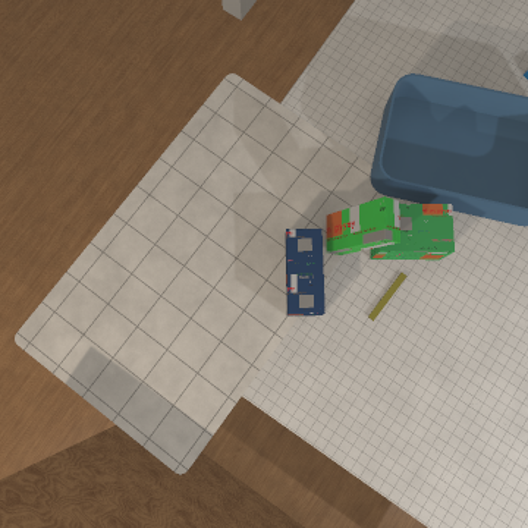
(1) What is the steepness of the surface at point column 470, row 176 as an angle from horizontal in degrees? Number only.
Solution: 0
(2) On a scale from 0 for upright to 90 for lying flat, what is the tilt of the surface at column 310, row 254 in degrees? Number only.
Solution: 90
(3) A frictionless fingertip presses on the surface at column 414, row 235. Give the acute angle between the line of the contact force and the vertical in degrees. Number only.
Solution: 0
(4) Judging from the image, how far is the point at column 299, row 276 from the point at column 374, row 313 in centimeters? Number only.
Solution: 13.5
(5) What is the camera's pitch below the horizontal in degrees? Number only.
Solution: 80
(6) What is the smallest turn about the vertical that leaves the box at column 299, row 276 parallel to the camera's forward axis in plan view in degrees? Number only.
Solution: 0
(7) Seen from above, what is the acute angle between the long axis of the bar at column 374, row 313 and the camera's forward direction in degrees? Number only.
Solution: 39
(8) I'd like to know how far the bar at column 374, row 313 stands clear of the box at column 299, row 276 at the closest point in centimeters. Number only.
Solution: 7.1
